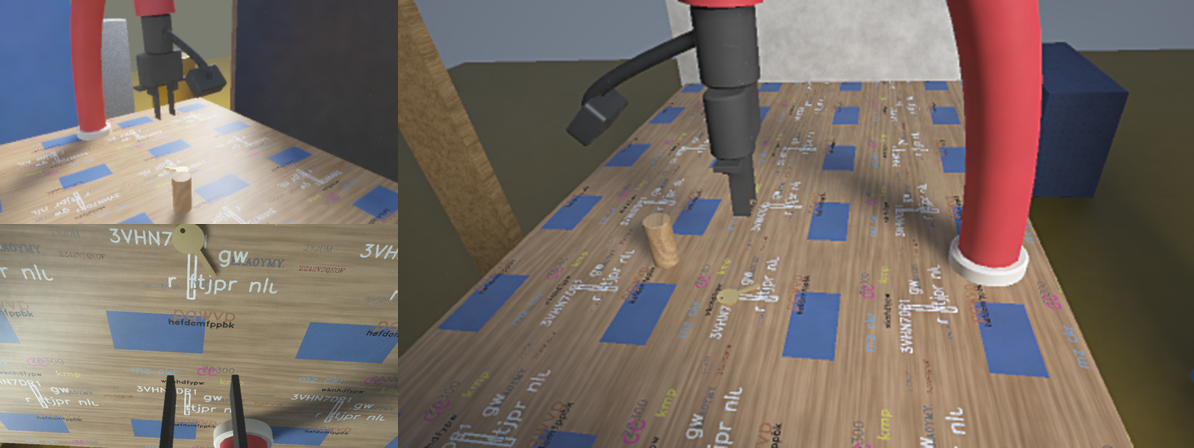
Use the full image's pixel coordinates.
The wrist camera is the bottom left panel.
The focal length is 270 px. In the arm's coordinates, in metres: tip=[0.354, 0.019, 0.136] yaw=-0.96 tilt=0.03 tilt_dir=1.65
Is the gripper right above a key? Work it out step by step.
Key: pixel (192, 243)
Spot straight below the gripper: (205, 274)
Gap right in the picture ≈ -0.012 m
Gap up in the picture ≈ 0.029 m
Picture right, in the arm's axes = (cos(yaw), sin(yaw)) = (cos(-0.96), sin(-0.96)) = (0.574, -0.819)
Picture up, in the arm's axes = (-sin(yaw), cos(yaw)) = (0.819, 0.574)
Move = gap right × picture right + gap up × picture up = -0.012 × (0.574, -0.819) + 0.029 × (0.819, 0.574) = (0.017, 0.026) m
Goal = tip + move = (0.354, 0.019) + (0.017, 0.026) = (0.371, 0.045) m
Distance to move = √(0.017² + 0.026²) = 0.031 m
Lined up (within 0.02 m)? 0.031 ≥ 0.02, so no
